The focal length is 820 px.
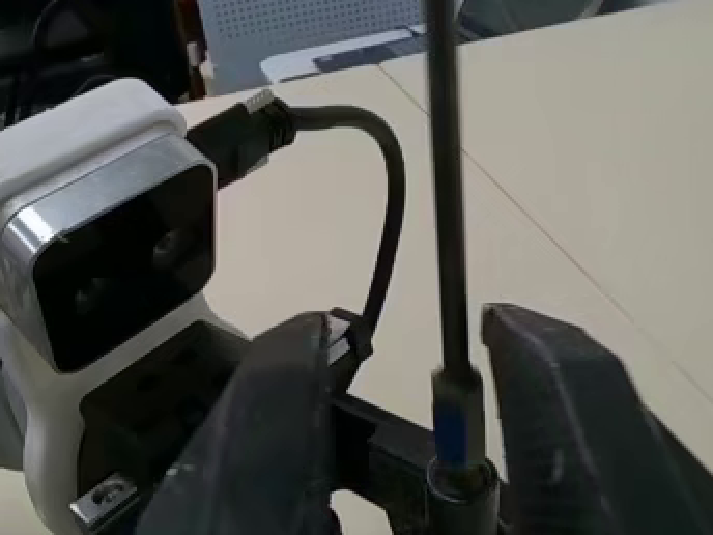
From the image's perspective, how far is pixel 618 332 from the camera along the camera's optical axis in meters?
0.417

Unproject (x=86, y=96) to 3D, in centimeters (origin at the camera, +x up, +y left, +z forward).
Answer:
(3.4, 5.4, 16.0)

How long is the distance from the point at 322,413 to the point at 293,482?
1.1cm

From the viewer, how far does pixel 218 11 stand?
1480 mm

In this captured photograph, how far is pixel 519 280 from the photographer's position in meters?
0.461

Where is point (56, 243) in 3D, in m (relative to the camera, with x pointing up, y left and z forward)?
(0.004, 0.051, 0.138)

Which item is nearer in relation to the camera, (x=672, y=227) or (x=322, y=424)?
(x=322, y=424)

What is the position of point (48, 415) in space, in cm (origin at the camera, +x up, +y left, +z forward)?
(-3.3, 6.9, 18.1)

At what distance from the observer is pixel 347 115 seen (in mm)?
201

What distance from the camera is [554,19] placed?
1048 mm

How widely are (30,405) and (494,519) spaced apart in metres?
0.113

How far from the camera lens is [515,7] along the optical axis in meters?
1.130

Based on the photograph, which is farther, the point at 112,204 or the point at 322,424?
the point at 112,204

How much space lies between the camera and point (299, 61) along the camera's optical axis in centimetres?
122.7

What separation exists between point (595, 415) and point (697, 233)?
450mm

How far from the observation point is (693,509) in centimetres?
6.6

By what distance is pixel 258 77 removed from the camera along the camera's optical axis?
1554 mm

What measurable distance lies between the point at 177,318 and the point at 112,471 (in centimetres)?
3.7

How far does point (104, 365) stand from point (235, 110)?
6.3cm

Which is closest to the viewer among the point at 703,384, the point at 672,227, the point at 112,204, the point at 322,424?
the point at 322,424

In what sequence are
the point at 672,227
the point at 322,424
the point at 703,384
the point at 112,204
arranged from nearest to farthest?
the point at 322,424, the point at 112,204, the point at 703,384, the point at 672,227

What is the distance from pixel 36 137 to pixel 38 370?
5.4 centimetres
